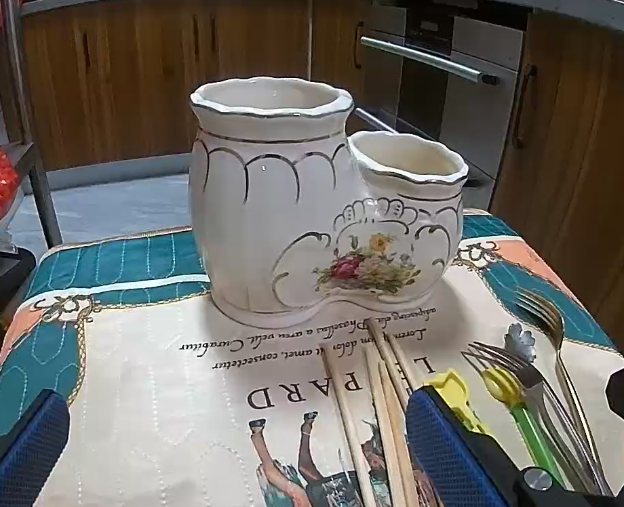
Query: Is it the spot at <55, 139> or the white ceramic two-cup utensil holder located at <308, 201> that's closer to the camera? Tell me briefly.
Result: I'd say the white ceramic two-cup utensil holder located at <308, 201>.
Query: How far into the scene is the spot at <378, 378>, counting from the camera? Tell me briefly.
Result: 22.3 cm or so.
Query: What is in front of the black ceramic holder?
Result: The ceramic holder is white, not black, and chopsticks lie in front of it.
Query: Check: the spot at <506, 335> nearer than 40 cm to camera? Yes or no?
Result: Yes.
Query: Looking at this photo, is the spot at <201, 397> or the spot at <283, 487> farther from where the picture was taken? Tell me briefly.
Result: The spot at <201, 397>.
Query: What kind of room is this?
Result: A kitchen
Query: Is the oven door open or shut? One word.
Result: Shut
